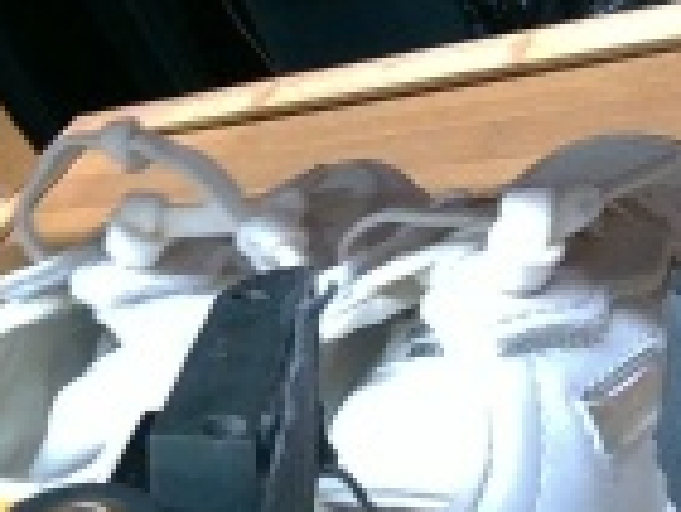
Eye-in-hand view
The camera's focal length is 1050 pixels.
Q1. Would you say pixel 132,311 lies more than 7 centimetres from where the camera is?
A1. yes

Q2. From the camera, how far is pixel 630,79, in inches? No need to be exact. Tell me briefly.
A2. From the lens, pixel 630,79 is about 12 inches away.

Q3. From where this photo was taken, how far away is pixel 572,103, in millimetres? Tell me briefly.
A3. Pixel 572,103 sits 296 millimetres from the camera.

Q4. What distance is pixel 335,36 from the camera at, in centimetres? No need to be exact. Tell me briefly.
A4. Seen from the camera, pixel 335,36 lies at a depth of 172 centimetres.

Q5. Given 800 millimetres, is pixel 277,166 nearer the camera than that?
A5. yes

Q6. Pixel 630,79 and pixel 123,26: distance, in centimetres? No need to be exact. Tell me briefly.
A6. The actual distance between pixel 630,79 and pixel 123,26 is close to 135 centimetres.

